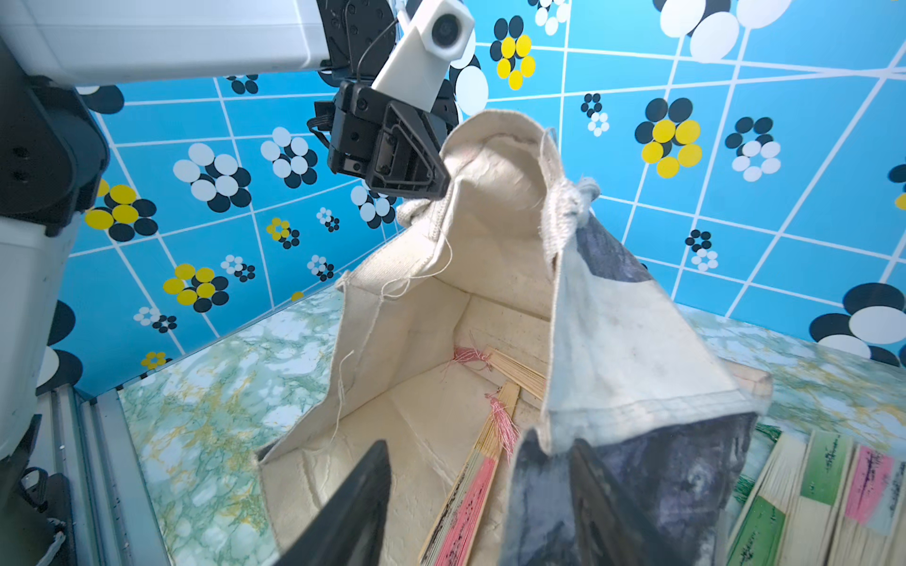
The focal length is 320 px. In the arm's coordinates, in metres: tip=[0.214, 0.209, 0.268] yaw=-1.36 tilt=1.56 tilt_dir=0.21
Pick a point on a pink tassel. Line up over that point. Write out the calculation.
Pink tassel: pixel (507, 431)
Going straight down, the gripper lands: below the image
Error right in the image ≈ 0.039 m
Error up in the image ≈ 0.202 m
Image right, in the arm's axes = (cos(yaw), sin(yaw)) = (cos(-1.36), sin(-1.36)) = (0.209, -0.978)
Image up, in the arm's axes = (-sin(yaw), cos(yaw)) = (0.978, 0.209)
Move = error right · image right + error up · image up = 0.039 · (0.209, -0.978) + 0.202 · (0.978, 0.209) = (0.206, 0.004) m
Goal = tip + move = (0.214, 0.209) + (0.206, 0.004) = (0.420, 0.213) m
Distance to move = √(0.206² + 0.004²) = 0.206 m
Lined up to begin with (within 0.02 m)? 0.206 ≥ 0.02, so no
